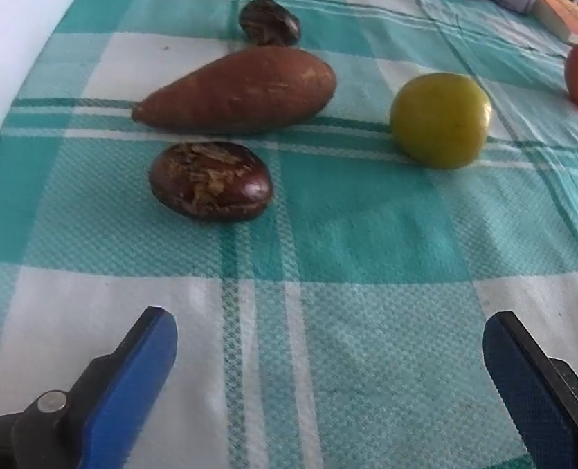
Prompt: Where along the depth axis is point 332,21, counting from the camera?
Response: 29.4 centimeters

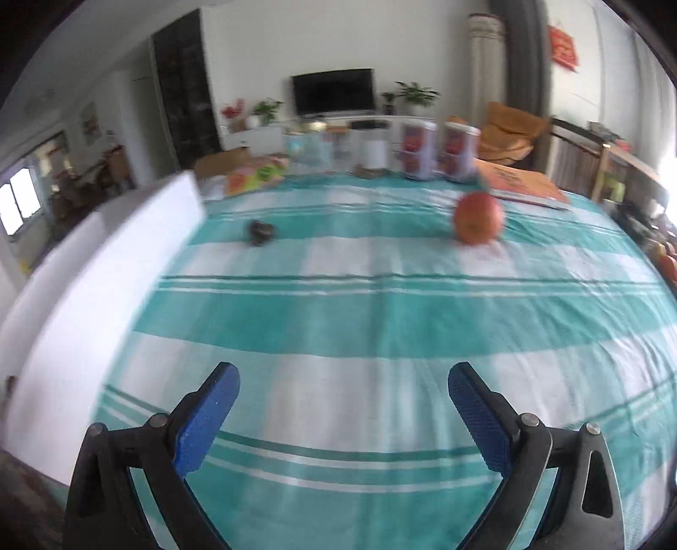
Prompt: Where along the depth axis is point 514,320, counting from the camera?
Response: 19.4 centimeters

